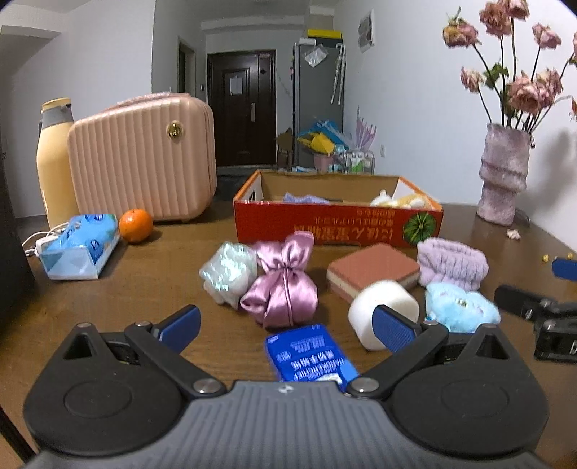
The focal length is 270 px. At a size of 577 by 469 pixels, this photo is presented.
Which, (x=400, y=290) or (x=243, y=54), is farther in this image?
(x=243, y=54)

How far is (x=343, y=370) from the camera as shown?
0.180 meters

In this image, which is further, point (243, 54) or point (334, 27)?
point (243, 54)

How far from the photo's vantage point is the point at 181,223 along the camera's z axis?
1.656 ft

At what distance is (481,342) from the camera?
0.233 feet

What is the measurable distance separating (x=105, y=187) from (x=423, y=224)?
0.583m

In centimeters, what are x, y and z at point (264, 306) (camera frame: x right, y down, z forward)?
(-2.1, 6.0, 24.4)

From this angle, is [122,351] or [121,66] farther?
[121,66]

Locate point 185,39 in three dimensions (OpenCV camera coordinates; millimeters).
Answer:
(-1389, -2758, 2739)

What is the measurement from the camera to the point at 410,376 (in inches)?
2.38

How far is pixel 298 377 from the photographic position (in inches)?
6.86

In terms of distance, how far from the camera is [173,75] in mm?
2620

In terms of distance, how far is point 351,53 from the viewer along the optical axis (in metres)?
2.232

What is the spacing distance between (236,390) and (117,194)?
20.55 inches

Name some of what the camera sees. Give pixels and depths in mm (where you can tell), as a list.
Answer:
- red cardboard box [335, 225]: 398 mm
- pale blue cloth [228, 271]: 264 mm
- blue tissue pack [309, 354]: 196 mm
- blue plush [461, 307]: 220 mm
- lilac fuzzy band [452, 263]
- brick-red sponge [373, 272]: 294 mm

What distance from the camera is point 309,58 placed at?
2483mm

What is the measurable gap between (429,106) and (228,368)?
1447 mm

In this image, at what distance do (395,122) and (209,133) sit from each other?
1494mm
